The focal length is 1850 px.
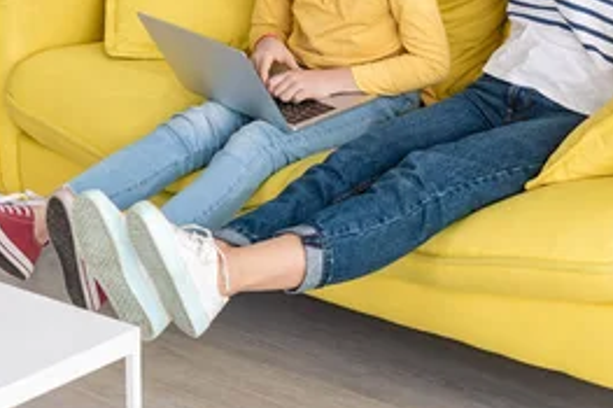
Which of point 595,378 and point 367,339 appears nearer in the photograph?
point 595,378

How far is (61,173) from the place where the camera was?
11.1ft

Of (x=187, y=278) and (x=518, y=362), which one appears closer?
(x=187, y=278)

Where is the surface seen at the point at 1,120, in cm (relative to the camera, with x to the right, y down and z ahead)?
(-58, -16, 346)

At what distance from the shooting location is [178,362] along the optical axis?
308cm

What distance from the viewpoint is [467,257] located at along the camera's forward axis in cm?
272

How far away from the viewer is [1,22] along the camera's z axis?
3.44 metres

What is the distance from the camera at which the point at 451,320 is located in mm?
2802

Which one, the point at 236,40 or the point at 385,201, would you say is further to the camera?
the point at 236,40

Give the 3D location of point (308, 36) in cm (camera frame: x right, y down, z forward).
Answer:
(0, -30, 326)

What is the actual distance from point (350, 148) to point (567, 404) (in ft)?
1.73

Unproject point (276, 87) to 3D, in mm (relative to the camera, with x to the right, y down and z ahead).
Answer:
(-51, -197, 3125)

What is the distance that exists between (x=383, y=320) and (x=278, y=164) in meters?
0.40

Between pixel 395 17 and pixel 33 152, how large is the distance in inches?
29.6

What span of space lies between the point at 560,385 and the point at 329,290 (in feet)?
1.33

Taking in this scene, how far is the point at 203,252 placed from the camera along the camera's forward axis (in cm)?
261

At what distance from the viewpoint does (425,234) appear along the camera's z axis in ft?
8.96

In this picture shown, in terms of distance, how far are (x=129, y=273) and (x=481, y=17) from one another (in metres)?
0.98

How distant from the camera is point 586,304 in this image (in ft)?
8.67

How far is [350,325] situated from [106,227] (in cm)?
75

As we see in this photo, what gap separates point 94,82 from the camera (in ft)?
10.9
